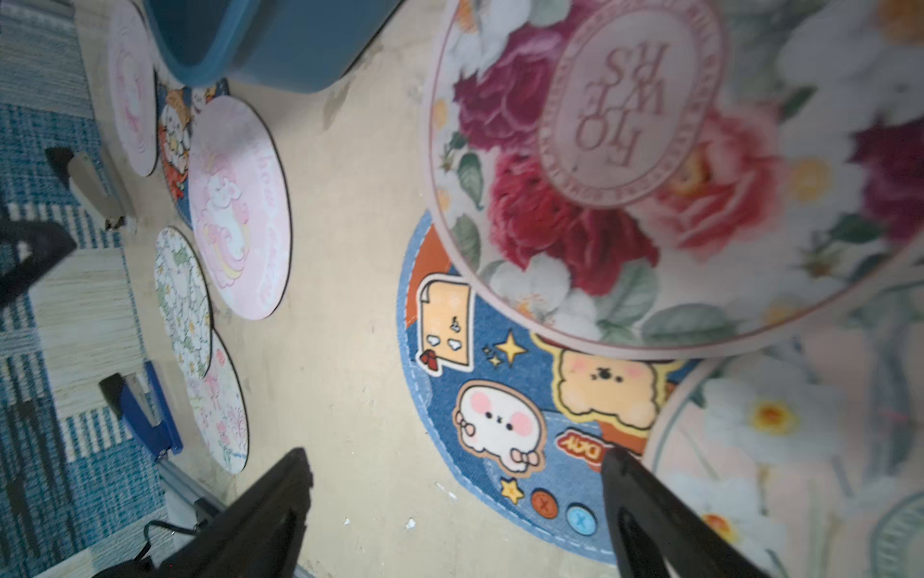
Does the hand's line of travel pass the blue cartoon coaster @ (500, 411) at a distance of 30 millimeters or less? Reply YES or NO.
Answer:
NO
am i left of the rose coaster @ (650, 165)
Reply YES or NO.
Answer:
YES
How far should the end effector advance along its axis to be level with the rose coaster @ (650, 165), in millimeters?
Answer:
61 millimeters
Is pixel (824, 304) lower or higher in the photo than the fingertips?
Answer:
higher
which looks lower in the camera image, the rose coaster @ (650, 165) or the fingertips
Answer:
the fingertips
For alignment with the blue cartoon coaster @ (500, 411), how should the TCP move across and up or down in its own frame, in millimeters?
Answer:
right: 22 millimeters, then down: 41 millimeters
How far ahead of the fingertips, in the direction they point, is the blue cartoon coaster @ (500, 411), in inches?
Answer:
2.4 inches
